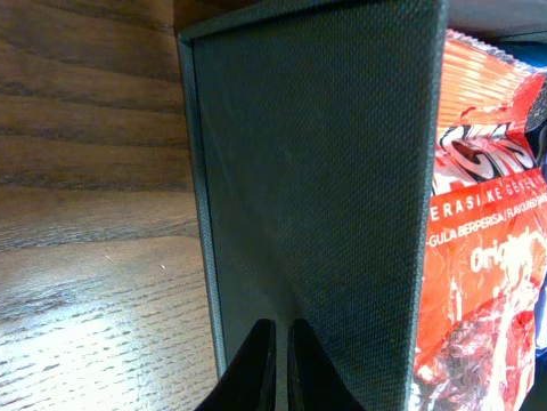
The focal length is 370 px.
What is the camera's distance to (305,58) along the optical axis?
0.073 metres

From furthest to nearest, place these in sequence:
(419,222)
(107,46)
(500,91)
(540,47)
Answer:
(540,47), (500,91), (107,46), (419,222)

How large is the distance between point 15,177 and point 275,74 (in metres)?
0.067

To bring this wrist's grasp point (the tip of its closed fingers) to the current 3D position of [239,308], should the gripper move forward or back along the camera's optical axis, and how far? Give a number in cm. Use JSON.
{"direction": "forward", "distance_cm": 2.5}

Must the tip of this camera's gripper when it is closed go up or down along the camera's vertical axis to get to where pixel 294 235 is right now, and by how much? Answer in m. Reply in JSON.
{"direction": "up", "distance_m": 0.027}

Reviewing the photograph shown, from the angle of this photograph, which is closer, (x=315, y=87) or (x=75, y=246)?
(x=315, y=87)

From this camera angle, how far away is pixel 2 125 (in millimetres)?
86

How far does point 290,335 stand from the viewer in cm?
9.1

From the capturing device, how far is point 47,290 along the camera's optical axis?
0.330 feet

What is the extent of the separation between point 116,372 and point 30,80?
0.292 feet

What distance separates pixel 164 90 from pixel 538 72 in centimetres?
13.4

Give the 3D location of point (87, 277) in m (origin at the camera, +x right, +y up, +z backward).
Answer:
(-0.053, -0.021, -0.106)

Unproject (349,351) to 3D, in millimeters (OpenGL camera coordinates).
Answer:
(17, -33, -83)

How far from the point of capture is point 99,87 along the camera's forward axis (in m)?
0.096

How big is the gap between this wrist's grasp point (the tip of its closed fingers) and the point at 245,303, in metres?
0.023

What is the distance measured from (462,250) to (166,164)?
0.086 meters

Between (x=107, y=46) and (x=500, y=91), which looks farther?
(x=500, y=91)

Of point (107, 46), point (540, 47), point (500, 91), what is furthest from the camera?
point (540, 47)

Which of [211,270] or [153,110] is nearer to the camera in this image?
[153,110]

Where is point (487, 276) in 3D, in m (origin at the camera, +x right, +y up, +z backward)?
(0.062, -0.021, -0.105)

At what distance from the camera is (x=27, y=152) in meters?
0.090

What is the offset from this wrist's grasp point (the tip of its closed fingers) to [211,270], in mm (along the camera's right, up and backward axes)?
(-22, 12, -34)

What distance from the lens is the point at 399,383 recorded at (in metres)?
0.074

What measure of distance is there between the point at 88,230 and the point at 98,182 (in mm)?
14

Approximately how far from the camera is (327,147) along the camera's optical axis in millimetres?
74

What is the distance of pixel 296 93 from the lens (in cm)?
7.7

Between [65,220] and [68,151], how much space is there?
1.9 centimetres
